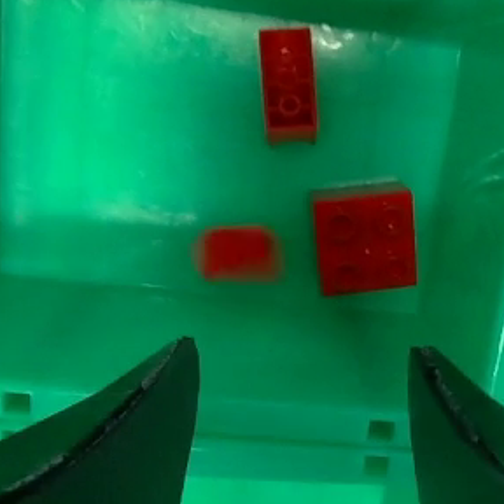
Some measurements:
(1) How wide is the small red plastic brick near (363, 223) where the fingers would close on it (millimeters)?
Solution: Probably around 31mm.
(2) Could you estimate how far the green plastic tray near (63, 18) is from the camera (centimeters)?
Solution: Estimated at 20.8cm.
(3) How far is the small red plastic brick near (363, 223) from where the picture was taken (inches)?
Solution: Roughly 8.6in.
